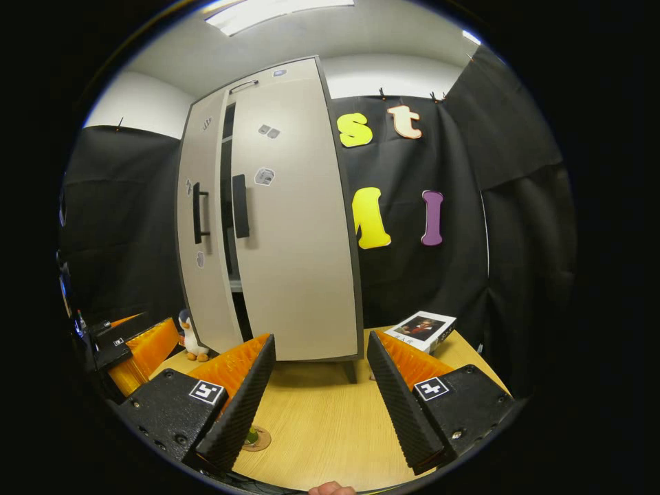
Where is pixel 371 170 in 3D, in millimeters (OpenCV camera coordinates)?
(191, -393, 862)

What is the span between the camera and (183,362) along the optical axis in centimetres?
51.7

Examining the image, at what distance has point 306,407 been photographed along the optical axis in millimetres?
354

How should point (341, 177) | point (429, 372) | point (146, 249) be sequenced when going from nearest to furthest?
point (429, 372), point (341, 177), point (146, 249)

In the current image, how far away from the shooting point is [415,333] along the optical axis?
48.8 centimetres

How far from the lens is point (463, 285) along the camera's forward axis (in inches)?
34.88

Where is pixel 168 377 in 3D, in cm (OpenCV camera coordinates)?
(-7.7, 6.9, 5.3)

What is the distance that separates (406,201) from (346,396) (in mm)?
865

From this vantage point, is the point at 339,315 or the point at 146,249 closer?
the point at 339,315

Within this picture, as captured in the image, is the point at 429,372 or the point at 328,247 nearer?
the point at 429,372

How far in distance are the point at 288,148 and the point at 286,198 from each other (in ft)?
0.397

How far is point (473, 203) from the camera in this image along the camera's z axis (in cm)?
84.3

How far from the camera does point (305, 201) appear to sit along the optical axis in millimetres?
360

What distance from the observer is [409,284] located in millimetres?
905

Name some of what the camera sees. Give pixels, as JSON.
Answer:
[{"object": "coaster", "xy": [256, 438]}]

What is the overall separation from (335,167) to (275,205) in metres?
0.137

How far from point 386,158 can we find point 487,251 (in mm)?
752

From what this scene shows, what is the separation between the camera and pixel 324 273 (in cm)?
36.5
